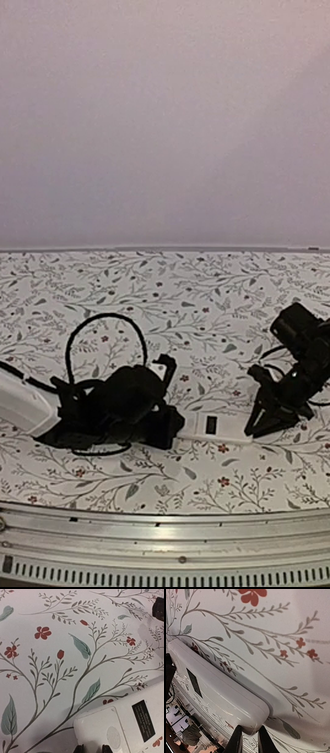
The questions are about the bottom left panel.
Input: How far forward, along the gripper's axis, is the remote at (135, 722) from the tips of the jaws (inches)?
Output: 1.0 inches
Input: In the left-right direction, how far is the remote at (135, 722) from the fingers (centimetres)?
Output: Right 3.7 centimetres
